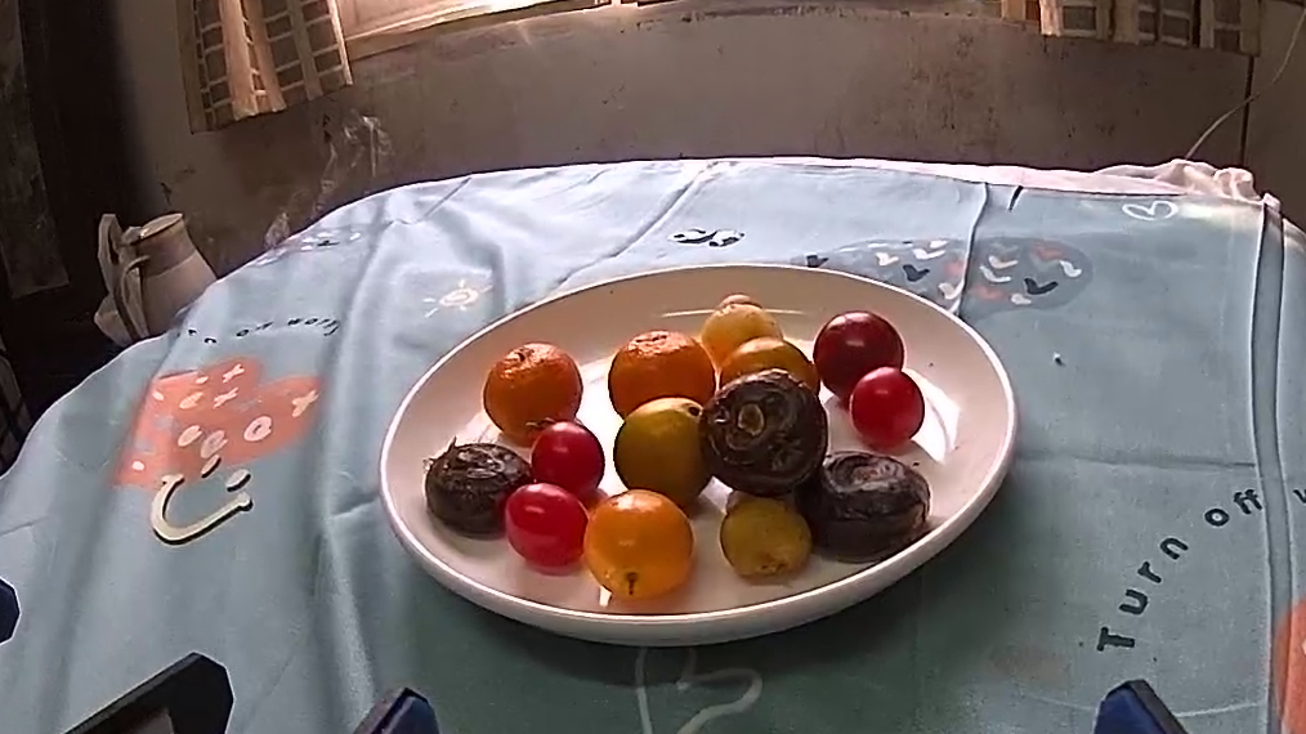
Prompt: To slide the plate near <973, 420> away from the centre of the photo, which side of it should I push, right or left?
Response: left

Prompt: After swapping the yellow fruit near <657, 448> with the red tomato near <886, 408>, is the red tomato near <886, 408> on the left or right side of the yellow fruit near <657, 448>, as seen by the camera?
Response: left

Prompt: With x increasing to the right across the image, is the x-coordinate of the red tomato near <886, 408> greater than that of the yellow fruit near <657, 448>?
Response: yes

